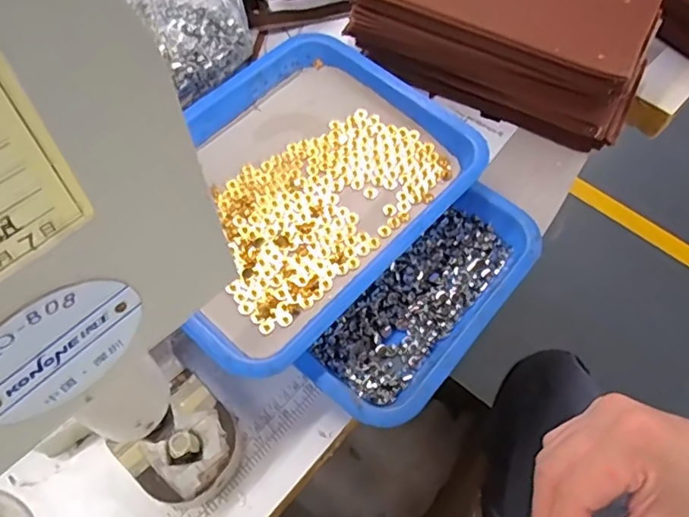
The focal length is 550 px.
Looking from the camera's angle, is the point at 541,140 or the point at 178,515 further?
the point at 541,140

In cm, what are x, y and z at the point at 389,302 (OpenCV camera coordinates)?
(3.6, 3.5, 43.9)

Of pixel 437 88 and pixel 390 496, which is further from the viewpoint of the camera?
pixel 390 496

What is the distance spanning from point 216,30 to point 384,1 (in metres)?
0.16

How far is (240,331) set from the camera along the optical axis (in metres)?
0.40

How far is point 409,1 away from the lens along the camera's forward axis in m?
0.49

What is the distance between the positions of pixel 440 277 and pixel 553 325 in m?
0.97

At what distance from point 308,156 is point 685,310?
1108mm

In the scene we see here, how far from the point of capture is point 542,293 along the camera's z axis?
4.328 ft

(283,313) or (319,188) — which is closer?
(283,313)

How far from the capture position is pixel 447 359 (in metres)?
0.39

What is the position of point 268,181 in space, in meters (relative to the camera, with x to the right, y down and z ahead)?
(-0.064, -0.065, 0.462)

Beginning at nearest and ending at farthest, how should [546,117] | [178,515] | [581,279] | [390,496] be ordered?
[178,515] → [546,117] → [390,496] → [581,279]

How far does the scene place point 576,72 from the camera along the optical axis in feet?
1.52

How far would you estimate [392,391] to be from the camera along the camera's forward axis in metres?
0.41

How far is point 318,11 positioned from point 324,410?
0.42m

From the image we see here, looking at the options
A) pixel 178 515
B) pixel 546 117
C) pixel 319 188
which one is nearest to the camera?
pixel 178 515

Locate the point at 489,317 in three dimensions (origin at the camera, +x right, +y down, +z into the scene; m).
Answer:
(0.107, 0.043, 0.405)

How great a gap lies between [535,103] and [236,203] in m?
0.28

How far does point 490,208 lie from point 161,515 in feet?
1.11

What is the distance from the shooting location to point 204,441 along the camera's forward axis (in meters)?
0.36

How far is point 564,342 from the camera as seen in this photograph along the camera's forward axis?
4.297ft

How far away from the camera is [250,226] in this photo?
1.445 feet
